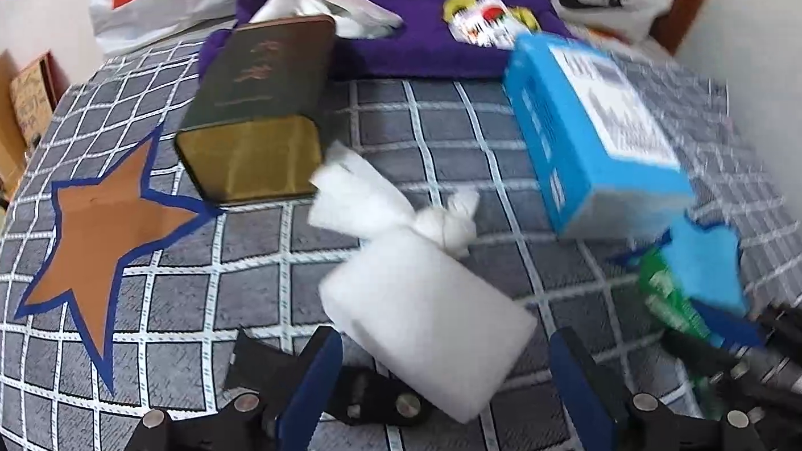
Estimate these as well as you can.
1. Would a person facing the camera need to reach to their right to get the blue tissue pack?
no
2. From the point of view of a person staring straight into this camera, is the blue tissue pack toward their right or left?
left
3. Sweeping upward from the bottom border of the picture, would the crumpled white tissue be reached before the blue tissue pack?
yes
